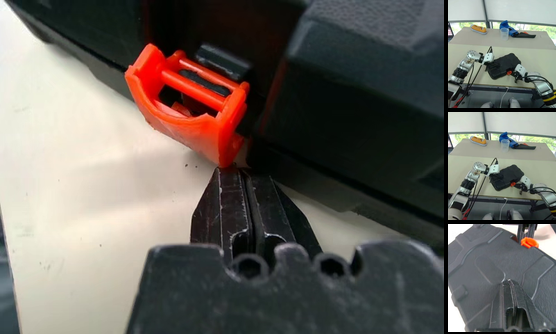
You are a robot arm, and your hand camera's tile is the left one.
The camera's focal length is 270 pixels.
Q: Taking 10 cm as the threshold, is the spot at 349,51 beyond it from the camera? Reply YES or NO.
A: NO
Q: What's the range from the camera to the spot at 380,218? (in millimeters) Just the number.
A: 82
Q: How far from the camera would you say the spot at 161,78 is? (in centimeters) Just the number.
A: 6.9
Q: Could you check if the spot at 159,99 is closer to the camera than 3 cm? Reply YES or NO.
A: NO
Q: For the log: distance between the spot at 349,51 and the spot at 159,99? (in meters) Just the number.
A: 0.045
